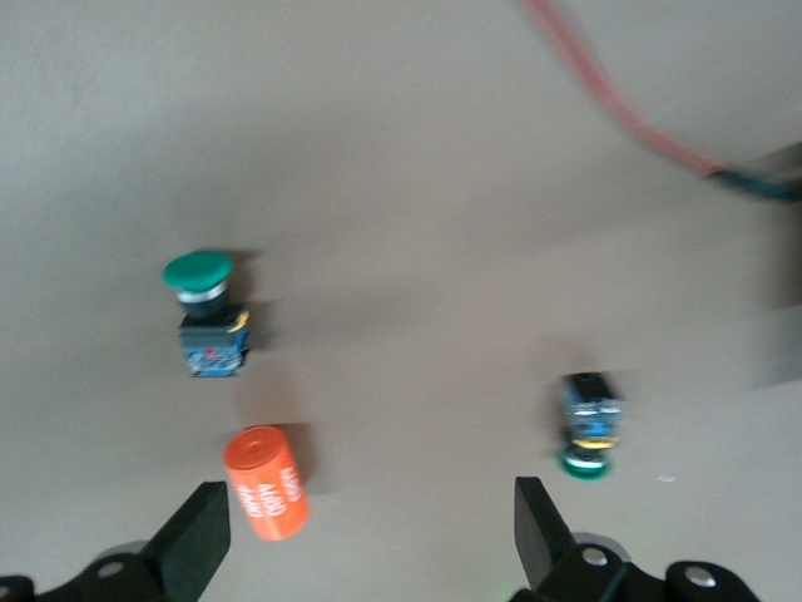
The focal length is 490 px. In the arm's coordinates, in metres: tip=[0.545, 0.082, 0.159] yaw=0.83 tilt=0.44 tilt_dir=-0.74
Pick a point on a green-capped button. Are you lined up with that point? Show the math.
Green-capped button: at (201, 321)
Where the gripper would land: (388, 268)
Error right in the image ≈ -0.116 m
Error up in the image ≈ -0.022 m
Image right, in the arm's axes = (cos(yaw), sin(yaw)) = (cos(0.83), sin(0.83)) = (0.675, 0.738)
Image up, in the arm's axes = (-sin(yaw), cos(yaw)) = (-0.738, 0.675)
Move = error right * image right + error up * image up = -0.116 * (0.675, 0.738) + (-0.022) * (-0.738, 0.675) = (-0.062, -0.100) m
Goal = tip + move = (0.545, 0.082) + (-0.062, -0.100) = (0.483, -0.018) m
Distance to move = sqrt((-0.062)^2 + (-0.100)^2) = 0.118 m
Lined up (within 0.02 m)? 0.118 >= 0.02, so no
